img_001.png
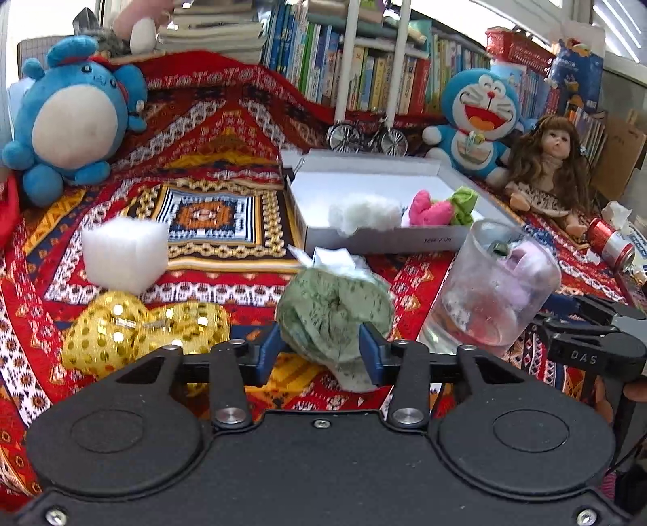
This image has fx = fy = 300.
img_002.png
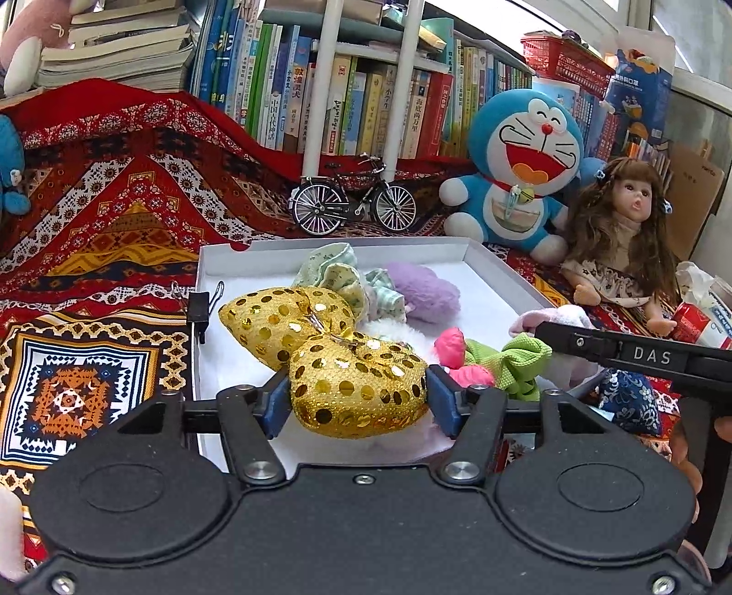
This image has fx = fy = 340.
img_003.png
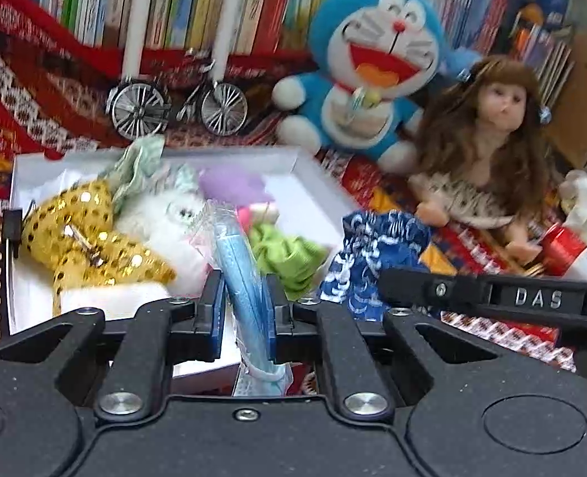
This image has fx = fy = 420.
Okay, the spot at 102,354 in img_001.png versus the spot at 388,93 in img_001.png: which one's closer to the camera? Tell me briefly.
Should be the spot at 102,354 in img_001.png.

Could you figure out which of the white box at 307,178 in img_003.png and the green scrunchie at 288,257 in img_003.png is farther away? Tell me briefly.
That's the white box.

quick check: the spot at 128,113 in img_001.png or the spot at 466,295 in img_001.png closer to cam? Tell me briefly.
The spot at 466,295 in img_001.png is closer.

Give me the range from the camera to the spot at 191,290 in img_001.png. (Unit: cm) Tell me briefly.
Looks like 23.6 cm.

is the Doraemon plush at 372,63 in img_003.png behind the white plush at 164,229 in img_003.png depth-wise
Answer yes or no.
Yes.

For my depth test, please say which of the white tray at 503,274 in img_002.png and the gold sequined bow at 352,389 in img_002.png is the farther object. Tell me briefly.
The white tray is the farther one.

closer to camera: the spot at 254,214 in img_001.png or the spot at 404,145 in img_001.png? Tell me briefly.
Going with the spot at 254,214 in img_001.png.

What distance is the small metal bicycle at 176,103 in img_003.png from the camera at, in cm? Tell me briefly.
Somewhere near 46.4 cm.

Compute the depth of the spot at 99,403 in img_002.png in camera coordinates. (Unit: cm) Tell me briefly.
Approximately 16.1 cm.

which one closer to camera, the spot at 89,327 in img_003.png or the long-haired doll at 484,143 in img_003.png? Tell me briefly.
It looks like the spot at 89,327 in img_003.png is nearer.

